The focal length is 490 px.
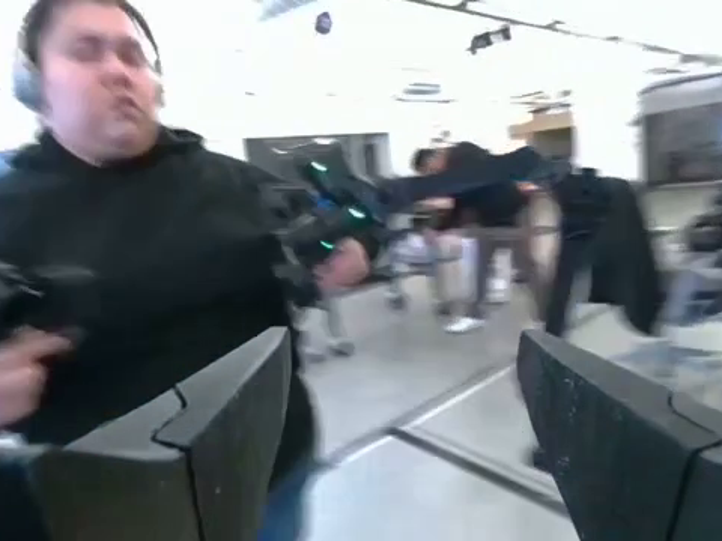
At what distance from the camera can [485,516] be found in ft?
5.944

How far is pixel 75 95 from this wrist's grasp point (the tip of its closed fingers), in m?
0.604

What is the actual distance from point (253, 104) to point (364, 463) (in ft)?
11.199

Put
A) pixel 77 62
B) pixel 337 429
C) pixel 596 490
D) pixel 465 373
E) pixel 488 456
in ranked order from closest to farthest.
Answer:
pixel 596 490, pixel 77 62, pixel 488 456, pixel 337 429, pixel 465 373

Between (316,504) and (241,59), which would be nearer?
(316,504)

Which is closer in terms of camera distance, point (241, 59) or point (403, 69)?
point (241, 59)

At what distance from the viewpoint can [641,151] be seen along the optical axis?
470.4cm

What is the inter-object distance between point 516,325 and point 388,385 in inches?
52.27

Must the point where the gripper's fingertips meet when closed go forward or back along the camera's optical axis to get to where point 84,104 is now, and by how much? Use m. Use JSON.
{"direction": "forward", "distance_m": 0.446}

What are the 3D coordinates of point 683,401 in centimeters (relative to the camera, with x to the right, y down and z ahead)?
(4.7, 1.9, 7.0)

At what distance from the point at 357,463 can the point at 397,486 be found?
266mm

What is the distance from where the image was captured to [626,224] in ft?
7.115

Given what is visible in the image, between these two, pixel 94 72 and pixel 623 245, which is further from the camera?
pixel 623 245

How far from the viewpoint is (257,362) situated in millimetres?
85

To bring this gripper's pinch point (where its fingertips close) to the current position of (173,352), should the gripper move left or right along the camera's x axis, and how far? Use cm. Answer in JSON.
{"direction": "left", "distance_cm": 21.8}

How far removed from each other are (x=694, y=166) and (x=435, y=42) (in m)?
2.712

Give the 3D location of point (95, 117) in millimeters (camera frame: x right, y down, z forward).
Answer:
(-303, -174, 554)

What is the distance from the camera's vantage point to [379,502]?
1.976 metres

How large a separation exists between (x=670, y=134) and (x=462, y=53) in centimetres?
211.4

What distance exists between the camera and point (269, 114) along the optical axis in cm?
453.1

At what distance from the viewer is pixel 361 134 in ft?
15.675

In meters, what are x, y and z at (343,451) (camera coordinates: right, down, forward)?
(-0.084, 0.881, 2.378)

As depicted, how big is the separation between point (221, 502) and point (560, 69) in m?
5.450

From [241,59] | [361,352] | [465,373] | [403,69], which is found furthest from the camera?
[403,69]

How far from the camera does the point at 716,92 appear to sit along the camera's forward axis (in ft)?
14.277

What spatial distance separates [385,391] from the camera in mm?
2984

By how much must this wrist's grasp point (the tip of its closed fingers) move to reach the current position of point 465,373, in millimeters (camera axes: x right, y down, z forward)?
(648, 631, 2972)
